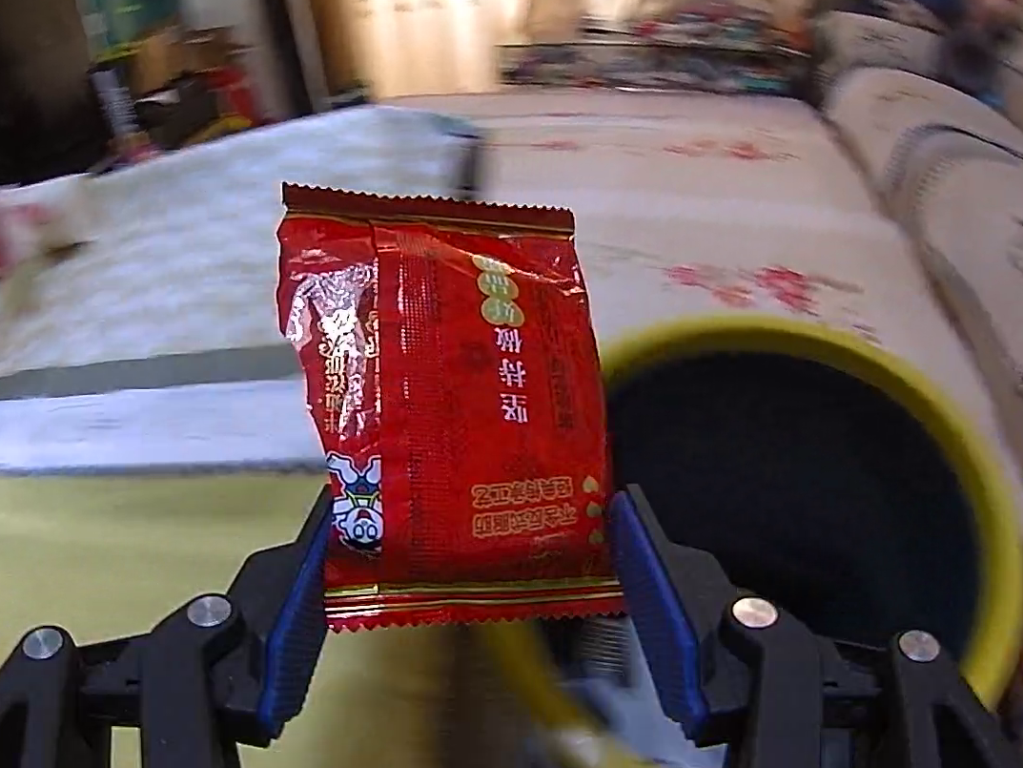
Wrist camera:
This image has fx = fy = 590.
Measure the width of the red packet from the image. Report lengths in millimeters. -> It's about 66 mm across.
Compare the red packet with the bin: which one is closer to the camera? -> The red packet is closer.
